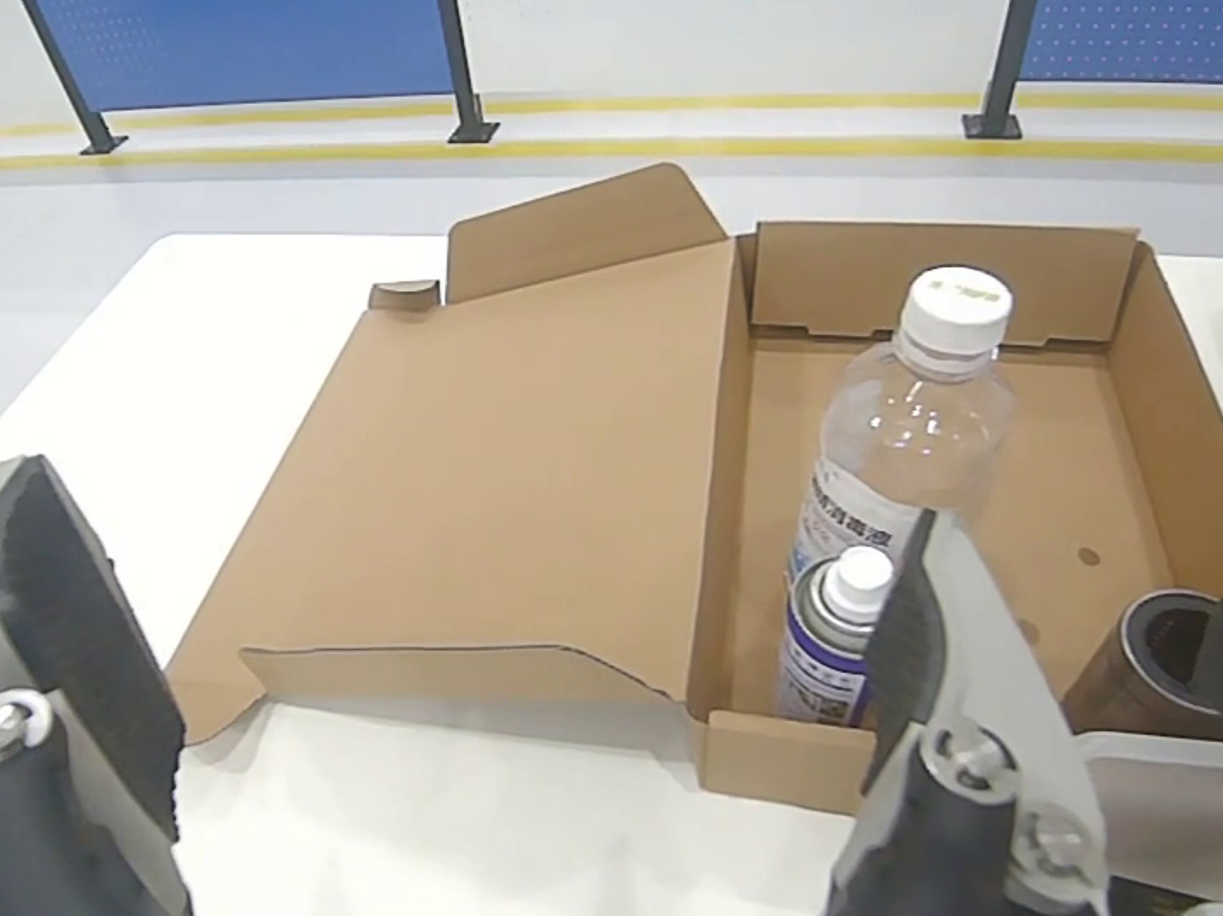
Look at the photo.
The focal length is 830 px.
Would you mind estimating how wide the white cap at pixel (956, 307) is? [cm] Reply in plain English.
3.0 centimetres or so.
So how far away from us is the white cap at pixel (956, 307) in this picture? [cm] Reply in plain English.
Maybe 25.1 centimetres.
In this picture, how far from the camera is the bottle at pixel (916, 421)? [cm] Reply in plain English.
Close to 27.3 centimetres.
